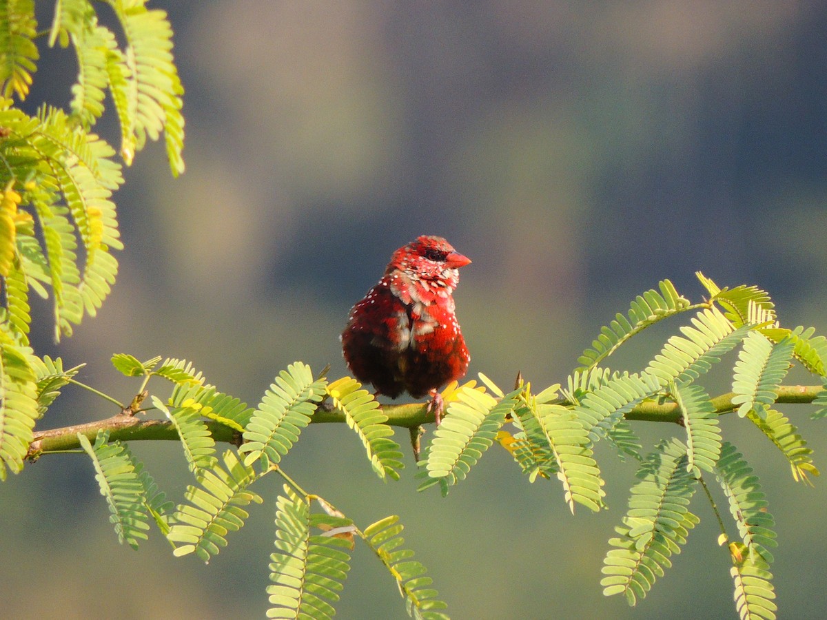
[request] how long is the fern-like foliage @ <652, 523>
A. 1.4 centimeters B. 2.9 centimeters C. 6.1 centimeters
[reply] C
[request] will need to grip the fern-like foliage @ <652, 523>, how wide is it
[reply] 2.3 centimeters
